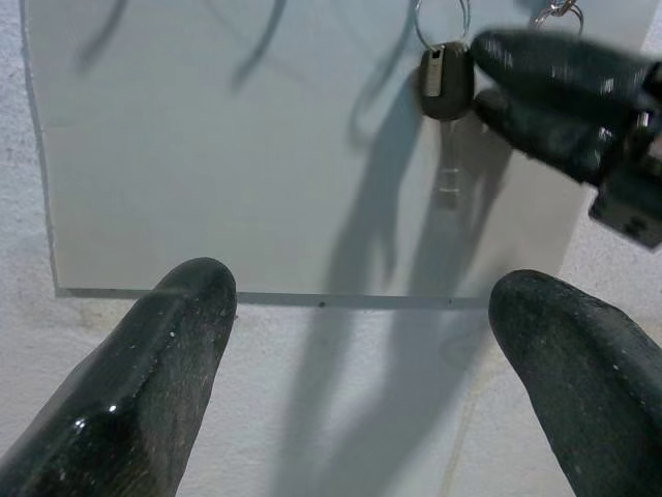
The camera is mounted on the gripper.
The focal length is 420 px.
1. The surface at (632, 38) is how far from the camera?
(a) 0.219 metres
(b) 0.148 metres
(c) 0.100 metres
(a)
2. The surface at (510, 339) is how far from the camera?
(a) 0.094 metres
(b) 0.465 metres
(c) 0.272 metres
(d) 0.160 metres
(a)
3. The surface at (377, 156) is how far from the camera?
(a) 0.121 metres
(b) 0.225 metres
(b)
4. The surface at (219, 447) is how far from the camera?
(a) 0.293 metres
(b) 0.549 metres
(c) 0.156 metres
(a)
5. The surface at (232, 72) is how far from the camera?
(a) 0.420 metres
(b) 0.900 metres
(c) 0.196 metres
(c)
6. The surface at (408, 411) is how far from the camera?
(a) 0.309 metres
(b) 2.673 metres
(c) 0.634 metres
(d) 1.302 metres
(a)
